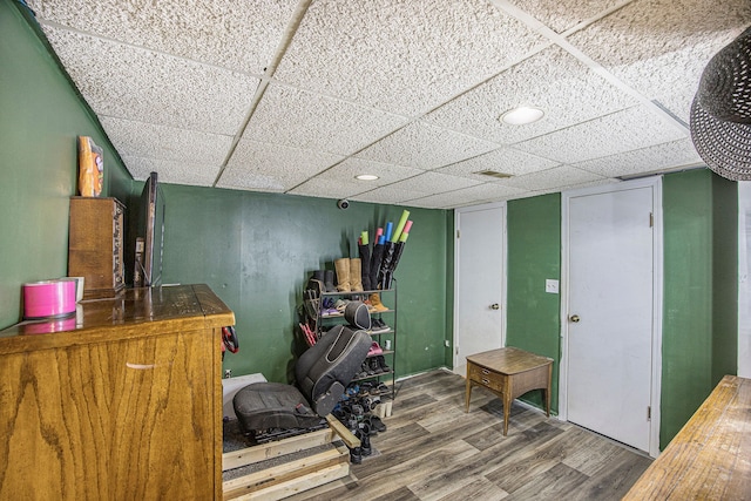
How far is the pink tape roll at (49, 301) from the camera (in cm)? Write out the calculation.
Endpoints: (22, 299), (76, 299)
Actual size ~ 14.0 cm
Apparent size = 76 - 22 = 54 px
Focal length ~ 320 px
Depth = focal length * actual size / apparent size = 320 * 14.0 / 54 = 83.0 cm
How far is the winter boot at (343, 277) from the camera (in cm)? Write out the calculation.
Endpoints: (342, 257), (343, 292)
Actual size ~ 36.2 cm
Apparent size = sqrt((343 - 342)**2 + (292 - 257)**2) = 35 px
Depth = focal length * actual size / apparent size = 320 * 36.2 / 35 = 331.0 cm
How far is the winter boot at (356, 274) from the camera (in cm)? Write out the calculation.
Endpoints: (355, 257), (356, 291)
Actual size ~ 36.7 cm
Apparent size = sqrt((356 - 355)**2 + (291 - 257)**2) = 34 px
Depth = focal length * actual size / apparent size = 320 * 36.7 / 34 = 345.4 cm
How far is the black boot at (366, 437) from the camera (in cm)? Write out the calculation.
Endpoints: (364, 422), (367, 457)
Actual size ~ 27.4 cm
Apparent size = sqrt((367 - 364)**2 + (457 - 422)**2) = 35 px
Depth = focal length * actual size / apparent size = 320 * 27.4 / 35 = 250.5 cm
